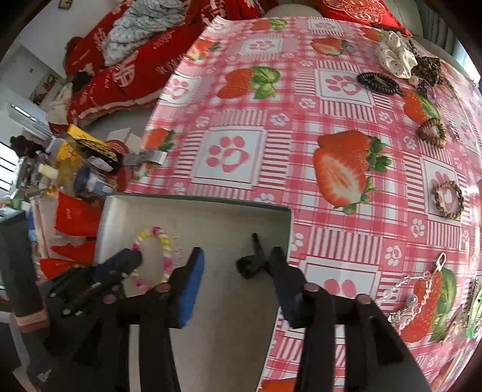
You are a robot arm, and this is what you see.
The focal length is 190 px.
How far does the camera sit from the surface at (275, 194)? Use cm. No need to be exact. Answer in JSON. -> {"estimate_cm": 16}
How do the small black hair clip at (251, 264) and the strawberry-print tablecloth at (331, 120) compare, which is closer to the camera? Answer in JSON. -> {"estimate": "small black hair clip"}
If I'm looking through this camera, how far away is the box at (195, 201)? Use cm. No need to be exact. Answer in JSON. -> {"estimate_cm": 15}
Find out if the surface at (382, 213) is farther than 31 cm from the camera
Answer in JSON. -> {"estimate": false}
